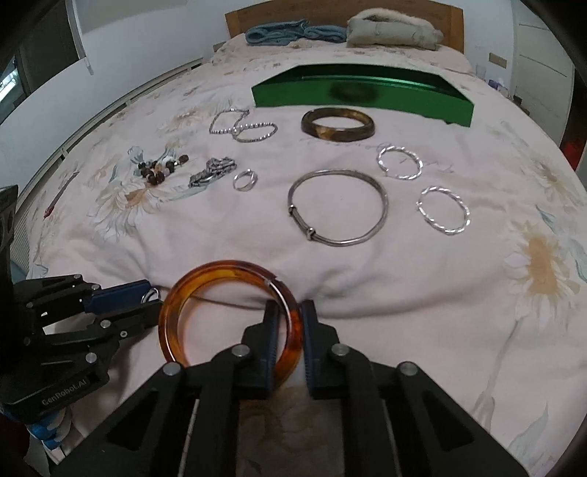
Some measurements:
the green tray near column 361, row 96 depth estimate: 22.0 cm.
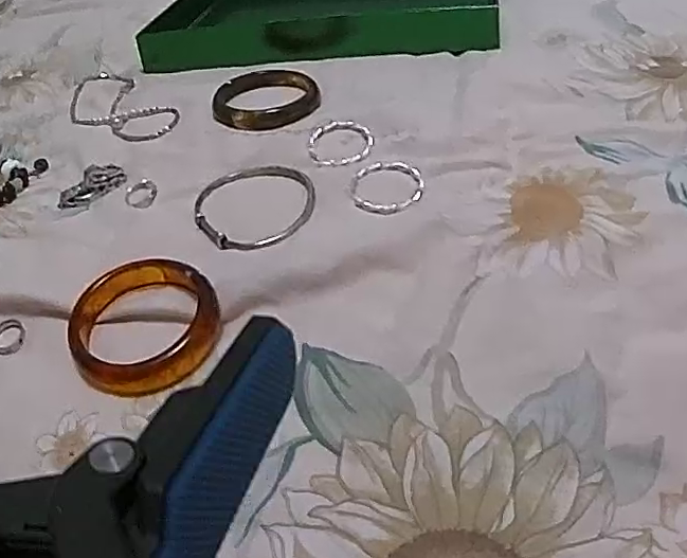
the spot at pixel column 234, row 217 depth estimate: 35.1 cm.
